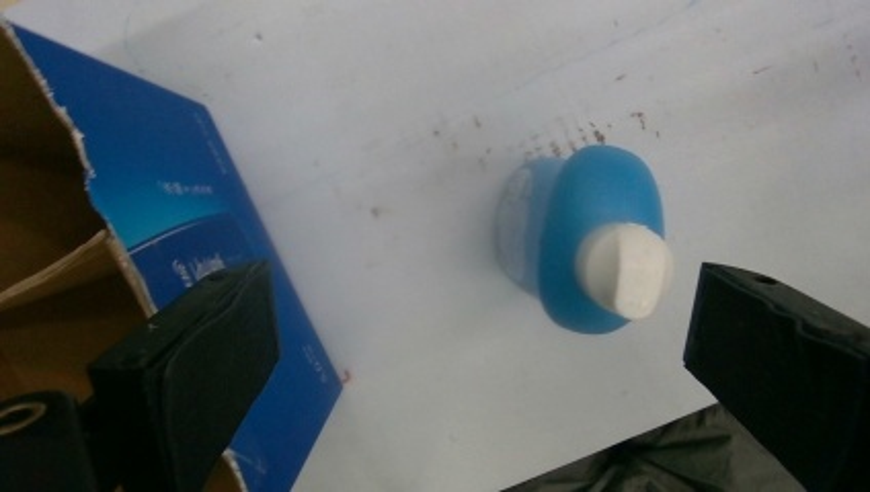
Q1. I need the width of the white cap at (624, 261). (in cm)
A1. 3.2 cm.

Q2. Pick the nearer of the blue carton at (167, 195) and the bottle at (581, 249).
A2. The bottle.

Q3. Okay, the box at (128, 214) versus the white cap at (624, 261): which one's closer to the camera?
A3. The white cap.

